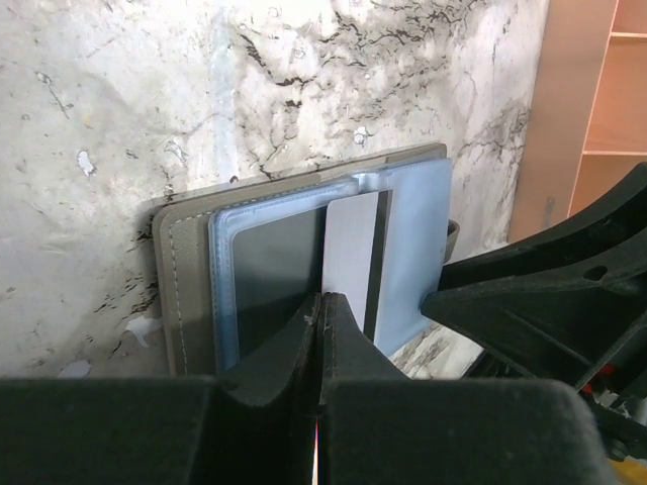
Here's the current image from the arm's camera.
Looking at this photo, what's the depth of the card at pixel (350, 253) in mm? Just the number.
164

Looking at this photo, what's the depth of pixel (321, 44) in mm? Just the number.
138

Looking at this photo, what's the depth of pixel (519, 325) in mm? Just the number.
199

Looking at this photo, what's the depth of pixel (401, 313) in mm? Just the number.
210

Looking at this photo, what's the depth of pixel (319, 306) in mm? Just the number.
129

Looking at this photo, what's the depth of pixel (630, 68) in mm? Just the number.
323

